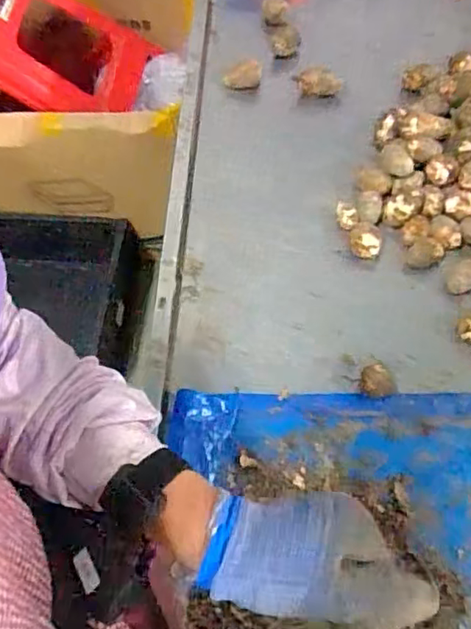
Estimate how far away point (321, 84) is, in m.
0.791
